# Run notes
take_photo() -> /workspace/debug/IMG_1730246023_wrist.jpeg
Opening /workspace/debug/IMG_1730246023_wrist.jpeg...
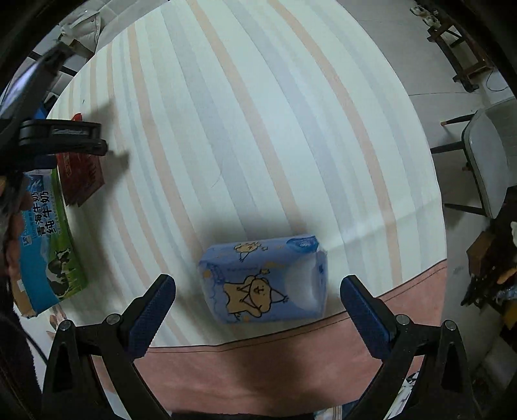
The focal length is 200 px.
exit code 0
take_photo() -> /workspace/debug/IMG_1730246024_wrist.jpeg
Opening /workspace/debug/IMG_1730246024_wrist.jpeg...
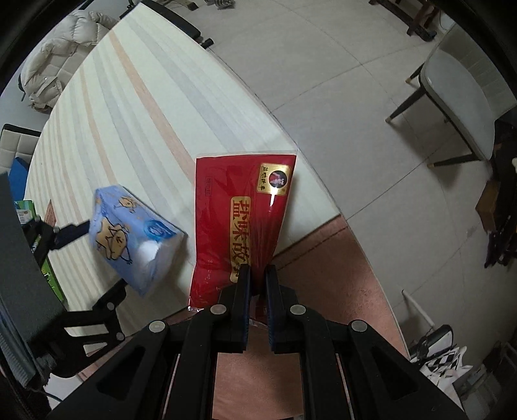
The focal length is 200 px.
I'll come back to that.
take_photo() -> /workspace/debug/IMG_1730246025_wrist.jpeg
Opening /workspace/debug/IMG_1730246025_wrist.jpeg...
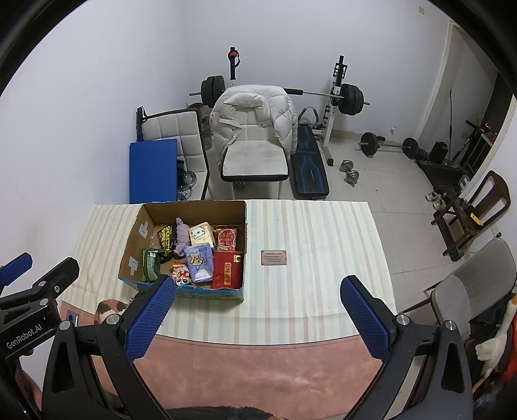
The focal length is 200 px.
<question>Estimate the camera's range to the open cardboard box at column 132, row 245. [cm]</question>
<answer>Approximately 48.4 centimetres</answer>
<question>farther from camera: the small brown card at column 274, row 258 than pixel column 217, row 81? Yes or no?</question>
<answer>No</answer>
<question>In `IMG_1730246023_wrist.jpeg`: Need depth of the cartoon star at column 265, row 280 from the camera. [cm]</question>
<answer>Approximately 14.6 centimetres</answer>
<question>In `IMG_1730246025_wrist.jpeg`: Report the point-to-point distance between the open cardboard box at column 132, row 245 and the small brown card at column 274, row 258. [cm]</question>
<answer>Approximately 41.5 centimetres</answer>
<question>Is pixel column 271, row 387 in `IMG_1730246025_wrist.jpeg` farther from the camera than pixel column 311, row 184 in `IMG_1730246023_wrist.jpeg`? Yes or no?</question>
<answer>Yes</answer>
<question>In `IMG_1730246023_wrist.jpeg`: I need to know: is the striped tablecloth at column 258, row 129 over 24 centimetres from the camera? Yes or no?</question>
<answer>No</answer>
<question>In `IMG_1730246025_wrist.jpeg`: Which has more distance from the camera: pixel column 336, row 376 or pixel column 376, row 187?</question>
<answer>Pixel column 376, row 187</answer>
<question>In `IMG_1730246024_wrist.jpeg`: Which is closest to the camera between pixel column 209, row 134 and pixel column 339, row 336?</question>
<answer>Pixel column 339, row 336</answer>
